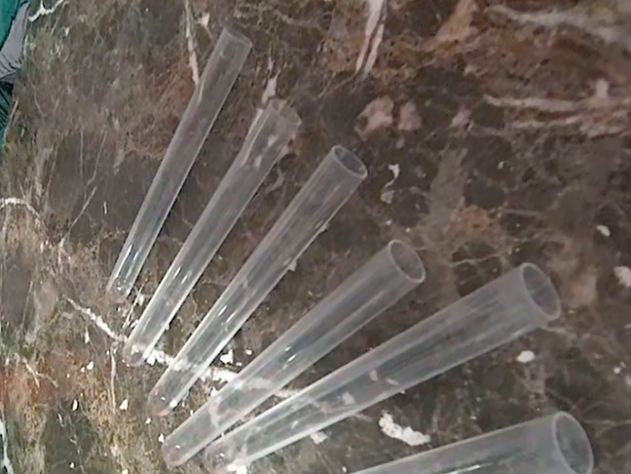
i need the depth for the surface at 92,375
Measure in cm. around 38.2cm
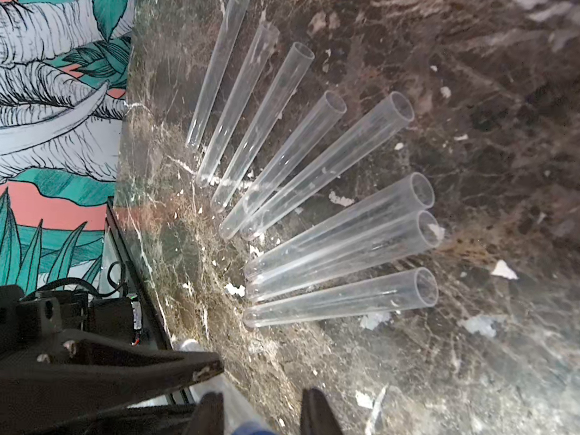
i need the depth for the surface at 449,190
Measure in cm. around 15.9cm
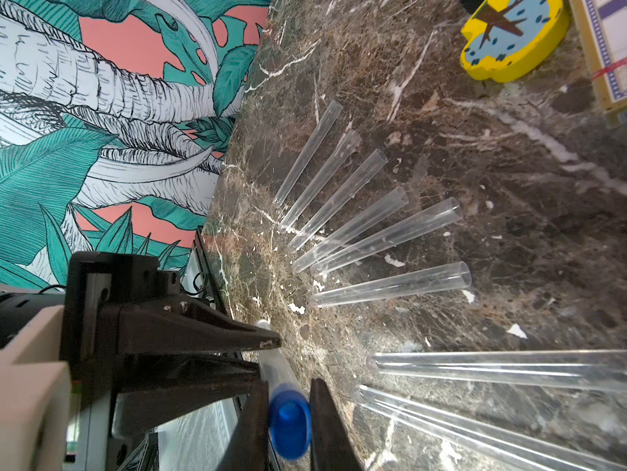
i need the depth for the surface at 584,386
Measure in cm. around 13.4cm
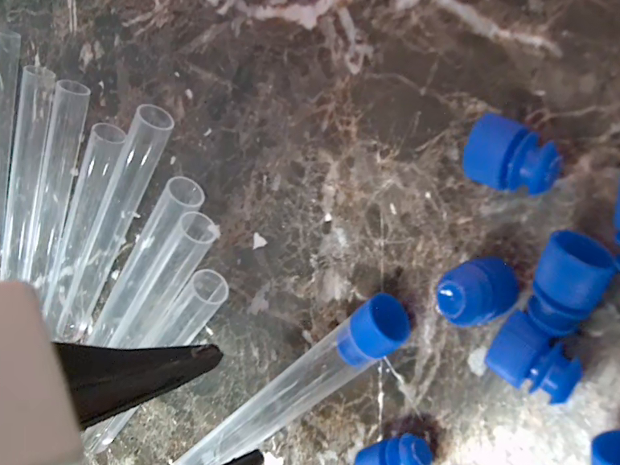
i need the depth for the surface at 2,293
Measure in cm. around 9.0cm
